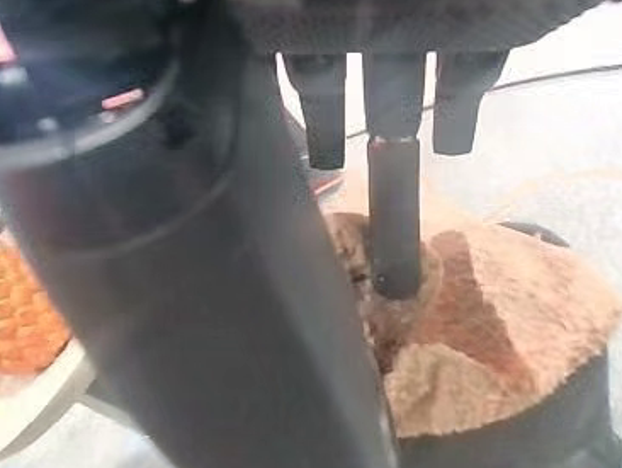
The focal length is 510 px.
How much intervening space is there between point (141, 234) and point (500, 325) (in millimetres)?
118

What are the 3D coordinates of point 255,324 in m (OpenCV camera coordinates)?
(-0.007, 0.011, 0.066)

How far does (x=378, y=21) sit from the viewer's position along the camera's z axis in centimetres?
6.2

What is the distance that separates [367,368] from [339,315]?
13 millimetres

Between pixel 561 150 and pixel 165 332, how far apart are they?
24.3 centimetres

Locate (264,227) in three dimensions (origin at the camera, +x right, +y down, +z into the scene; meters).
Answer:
(-0.006, -0.001, 0.062)

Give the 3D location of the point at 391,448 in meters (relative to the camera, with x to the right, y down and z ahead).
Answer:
(0.014, 0.038, 0.093)

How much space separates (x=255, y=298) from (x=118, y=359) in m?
0.019

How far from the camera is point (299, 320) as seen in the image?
69 millimetres

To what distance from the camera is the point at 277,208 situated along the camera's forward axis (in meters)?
0.064

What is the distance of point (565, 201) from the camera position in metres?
0.231

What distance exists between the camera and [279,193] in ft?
0.212

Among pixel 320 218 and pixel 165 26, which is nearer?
pixel 165 26

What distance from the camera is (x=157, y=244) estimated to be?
58mm

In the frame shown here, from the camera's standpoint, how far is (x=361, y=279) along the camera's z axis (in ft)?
0.438

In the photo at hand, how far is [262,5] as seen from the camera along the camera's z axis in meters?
0.059

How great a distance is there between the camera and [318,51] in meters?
0.068
